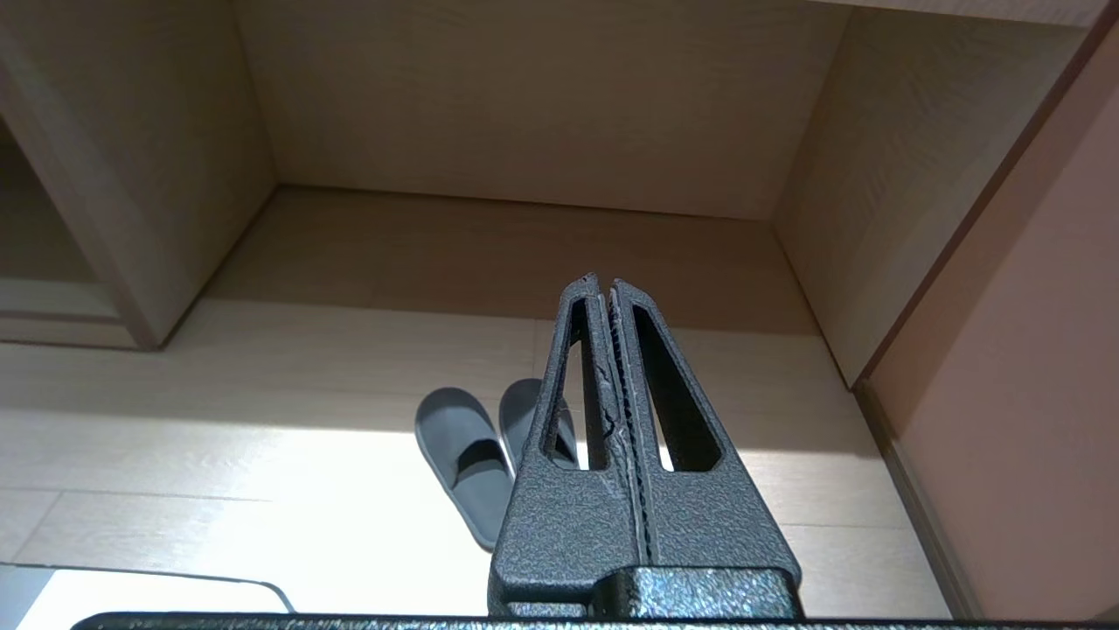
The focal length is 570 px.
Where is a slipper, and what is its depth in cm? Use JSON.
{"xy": [456, 436], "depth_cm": 78.6}
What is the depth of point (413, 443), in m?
0.847
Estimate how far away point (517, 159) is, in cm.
127.0
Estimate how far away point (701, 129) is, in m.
1.222
